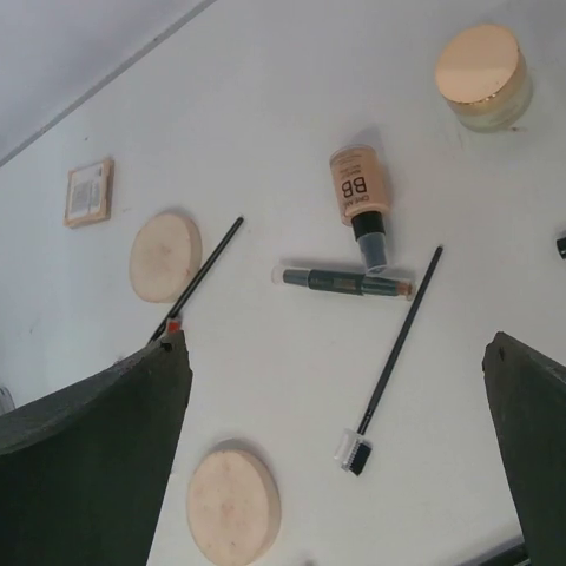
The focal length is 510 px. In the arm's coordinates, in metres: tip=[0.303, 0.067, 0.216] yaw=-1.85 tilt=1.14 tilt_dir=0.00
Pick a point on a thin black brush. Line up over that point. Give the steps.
Thin black brush: at (354, 448)
Spot straight below the gripper: (501, 357)
Gap right in the image ~ -0.106 m
Gap up in the image ~ -0.065 m
Image right, in the arm's axes = (cos(yaw), sin(yaw)) = (cos(-1.85), sin(-1.85)) = (-0.276, -0.961)
Image up, in the arm's axes = (-sin(yaw), cos(yaw)) = (0.961, -0.276)
Move = gap right * image right + gap up * image up = -0.106 * (-0.276, -0.961) + (-0.065) * (0.961, -0.276) = (-0.033, 0.120) m
Target = tip + move = (0.303, 0.067) + (-0.033, 0.120) = (0.270, 0.187) m
Distance to move = sqrt((-0.033)**2 + 0.120**2) = 0.124 m
Lined up to begin with (within 0.02 m)? 0.124 >= 0.02, so no
